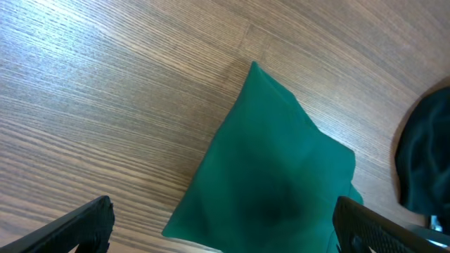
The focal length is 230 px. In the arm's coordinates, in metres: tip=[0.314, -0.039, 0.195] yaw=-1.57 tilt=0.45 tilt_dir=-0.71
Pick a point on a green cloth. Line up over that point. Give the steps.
Green cloth: pixel (272, 178)
Where the gripper would land: (175, 134)
Offset right in the image: about 0.123 m
Offset up in the image: about -0.059 m
Image right, in the arm's axes = (cos(yaw), sin(yaw)) = (cos(-1.57), sin(-1.57)) = (0.001, -1.000)
Image up, in the arm's axes = (-sin(yaw), cos(yaw)) = (1.000, 0.001)
Move = offset right * image right + offset up * image up = 0.123 * (0.001, -1.000) + (-0.059) * (1.000, 0.001) = (-0.059, -0.123) m
Target = tip + move = (0.314, -0.039) + (-0.059, -0.123) = (0.255, -0.162) m
Length of the move = sqrt((-0.059)^2 + (-0.123)^2) = 0.136 m
Lined up before the move (within 0.02 m)? 0.136 >= 0.02, so no
